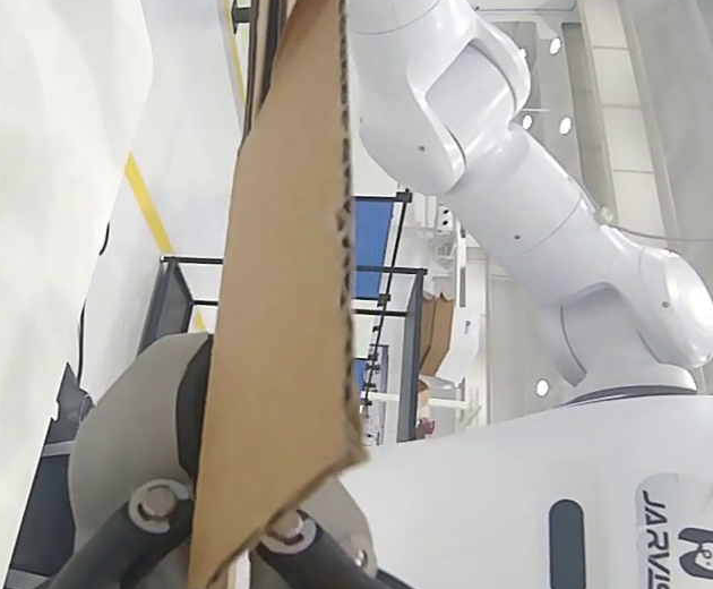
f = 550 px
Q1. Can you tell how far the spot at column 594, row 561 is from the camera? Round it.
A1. About 38cm

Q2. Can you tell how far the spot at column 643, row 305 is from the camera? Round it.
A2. About 54cm

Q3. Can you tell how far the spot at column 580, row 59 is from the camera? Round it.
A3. About 611cm

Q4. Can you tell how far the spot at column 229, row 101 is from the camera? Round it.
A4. About 332cm

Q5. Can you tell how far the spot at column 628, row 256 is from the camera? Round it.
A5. About 54cm

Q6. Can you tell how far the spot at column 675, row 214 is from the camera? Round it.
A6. About 537cm

